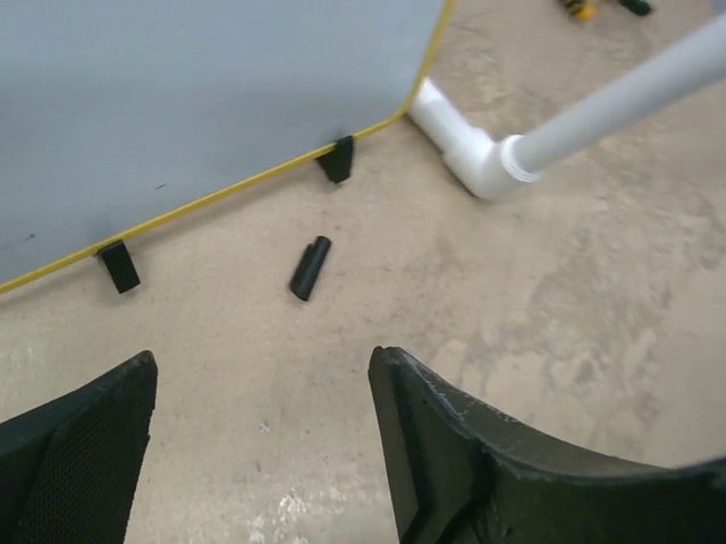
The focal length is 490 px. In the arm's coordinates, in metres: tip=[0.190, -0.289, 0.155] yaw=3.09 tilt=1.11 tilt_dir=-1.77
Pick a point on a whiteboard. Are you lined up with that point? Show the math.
Whiteboard: at (28, 121)
Where the gripper would land, going straight down: (208, 376)
Gap right in the image ≈ -0.082 m
Gap up in the image ≈ 0.080 m
Image right, in the arm's axes = (cos(yaw), sin(yaw)) = (cos(3.09), sin(3.09)) = (-0.999, 0.052)
Image up, in the arm's axes = (-sin(yaw), cos(yaw)) = (-0.052, -0.999)
Move = gap right × image right + gap up × image up = -0.082 × (-0.999, 0.052) + 0.080 × (-0.052, -0.999) = (0.078, -0.084) m
Goal = tip + move = (0.190, -0.289) + (0.078, -0.084) = (0.268, -0.373) m
Distance to move = √(0.078² + (-0.084)²) = 0.115 m
Lined up (within 0.02 m)? 0.115 ≥ 0.02, so no
